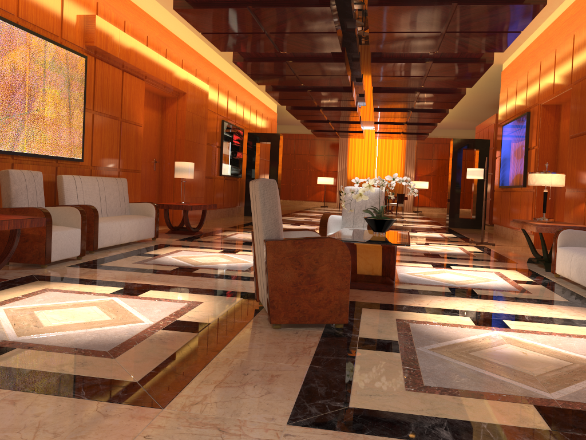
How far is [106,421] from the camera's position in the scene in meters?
1.91

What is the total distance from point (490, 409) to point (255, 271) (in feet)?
6.61

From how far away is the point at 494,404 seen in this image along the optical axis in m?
2.24

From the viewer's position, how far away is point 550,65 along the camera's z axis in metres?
8.71

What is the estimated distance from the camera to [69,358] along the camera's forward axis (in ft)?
8.36

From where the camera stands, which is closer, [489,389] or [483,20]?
[489,389]

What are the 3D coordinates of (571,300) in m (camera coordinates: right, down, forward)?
(2.55, 0.92, 4.65)

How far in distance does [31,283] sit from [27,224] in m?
0.52

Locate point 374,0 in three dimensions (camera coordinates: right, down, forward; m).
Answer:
(1.05, -2.55, 6.51)

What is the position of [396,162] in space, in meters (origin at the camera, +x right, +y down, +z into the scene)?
(5.23, -1.86, 25.67)

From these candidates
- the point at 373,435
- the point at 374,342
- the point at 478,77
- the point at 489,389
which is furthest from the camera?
the point at 478,77

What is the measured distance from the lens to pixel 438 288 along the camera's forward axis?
493 centimetres

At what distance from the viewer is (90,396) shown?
83.5 inches

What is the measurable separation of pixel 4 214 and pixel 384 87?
9.07 metres

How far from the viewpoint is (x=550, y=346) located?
3.16 metres

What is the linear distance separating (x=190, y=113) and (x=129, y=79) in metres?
2.39

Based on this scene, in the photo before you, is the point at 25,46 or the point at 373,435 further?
the point at 25,46

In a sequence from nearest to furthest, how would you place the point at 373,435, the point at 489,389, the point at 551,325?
the point at 373,435 < the point at 489,389 < the point at 551,325

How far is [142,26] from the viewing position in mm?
8694

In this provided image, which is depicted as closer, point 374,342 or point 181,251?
point 374,342

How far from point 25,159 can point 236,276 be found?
2.99 m

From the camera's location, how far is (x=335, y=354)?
2.81 metres

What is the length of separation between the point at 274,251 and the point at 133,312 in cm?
113
